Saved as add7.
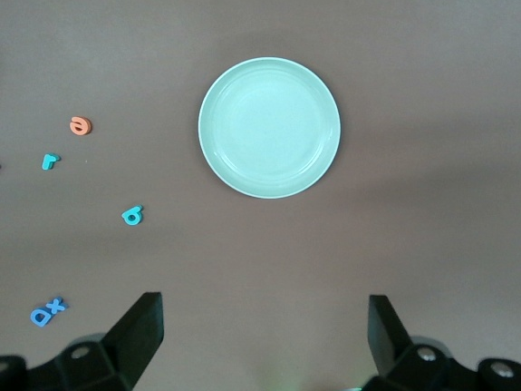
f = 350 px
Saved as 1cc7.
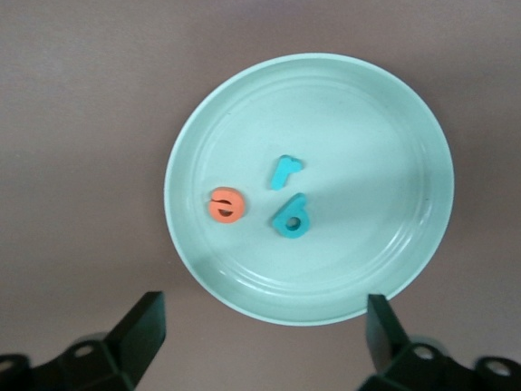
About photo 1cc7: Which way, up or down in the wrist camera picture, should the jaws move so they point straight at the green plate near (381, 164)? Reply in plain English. Go up.
